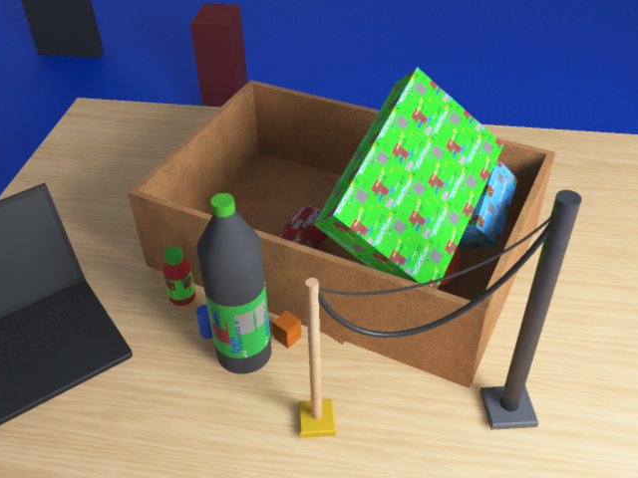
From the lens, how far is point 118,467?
3.139 ft

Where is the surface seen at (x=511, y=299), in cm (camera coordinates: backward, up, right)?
(-117.9, -10.1, 32.1)

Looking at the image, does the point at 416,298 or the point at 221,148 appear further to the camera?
the point at 221,148

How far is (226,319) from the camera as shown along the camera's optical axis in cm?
98.6

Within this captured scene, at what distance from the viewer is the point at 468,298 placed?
1178 mm

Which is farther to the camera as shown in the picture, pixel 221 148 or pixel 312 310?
pixel 221 148

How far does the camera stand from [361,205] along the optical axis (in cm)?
96.4

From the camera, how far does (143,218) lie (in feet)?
3.816

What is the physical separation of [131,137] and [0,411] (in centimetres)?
73.3

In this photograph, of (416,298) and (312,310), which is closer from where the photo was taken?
(312,310)

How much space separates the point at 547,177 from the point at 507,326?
0.267 meters

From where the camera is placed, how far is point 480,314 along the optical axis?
93.9 cm

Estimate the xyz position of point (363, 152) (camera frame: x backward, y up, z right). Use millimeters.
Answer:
(-1011, 125, 64)

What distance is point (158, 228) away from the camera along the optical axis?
3.810ft

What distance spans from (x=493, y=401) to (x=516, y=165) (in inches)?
17.06

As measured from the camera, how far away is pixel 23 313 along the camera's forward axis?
3.785ft

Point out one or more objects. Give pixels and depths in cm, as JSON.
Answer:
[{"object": "block", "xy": [287, 329], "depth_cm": 108.4}, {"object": "bottle", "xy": [234, 289], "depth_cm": 94.4}, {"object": "cylinder", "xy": [204, 322], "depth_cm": 109.5}]

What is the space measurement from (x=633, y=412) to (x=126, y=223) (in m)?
0.927
